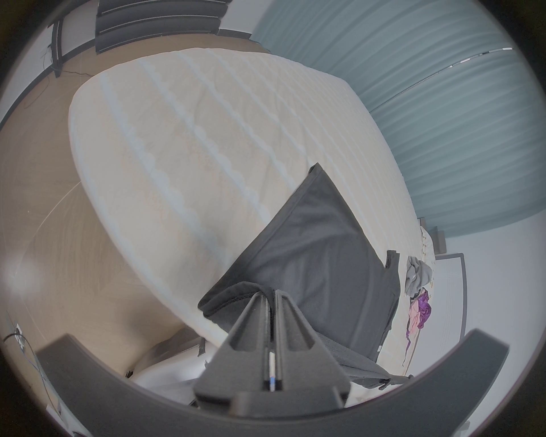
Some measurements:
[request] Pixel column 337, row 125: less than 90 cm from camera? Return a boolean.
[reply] True
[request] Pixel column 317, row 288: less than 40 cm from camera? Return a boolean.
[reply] True
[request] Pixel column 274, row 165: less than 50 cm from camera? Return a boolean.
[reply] True
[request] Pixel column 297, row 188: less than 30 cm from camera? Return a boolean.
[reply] True
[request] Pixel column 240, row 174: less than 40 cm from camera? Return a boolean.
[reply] True
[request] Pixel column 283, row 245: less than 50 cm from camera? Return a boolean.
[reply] True
